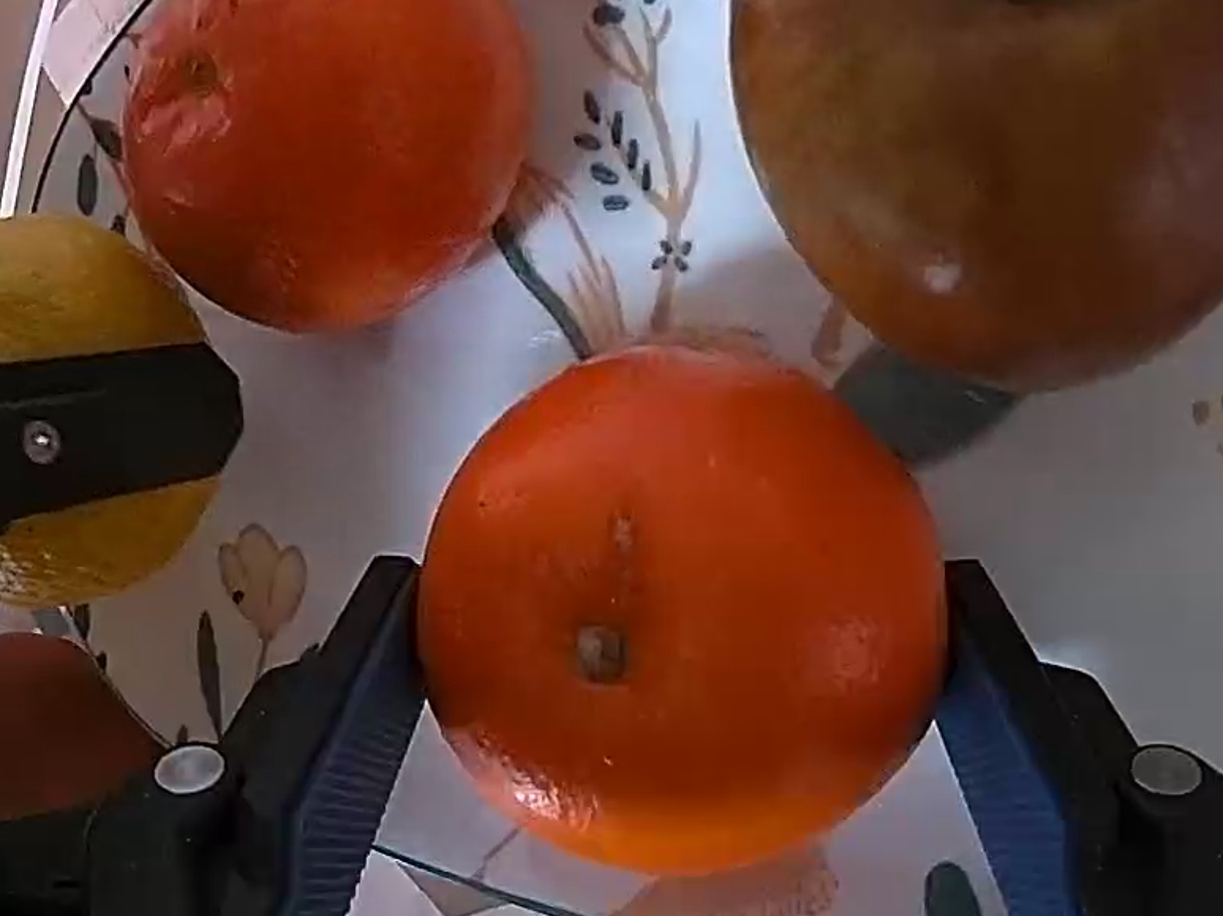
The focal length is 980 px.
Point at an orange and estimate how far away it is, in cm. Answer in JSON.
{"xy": [683, 581], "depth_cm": 9.1}
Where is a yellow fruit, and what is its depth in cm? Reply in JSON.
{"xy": [26, 283], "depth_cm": 12.1}
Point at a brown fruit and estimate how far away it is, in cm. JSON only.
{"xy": [1035, 48], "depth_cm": 7.6}
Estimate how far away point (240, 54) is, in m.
0.114
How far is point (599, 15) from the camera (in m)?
0.150
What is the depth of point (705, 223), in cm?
14.4
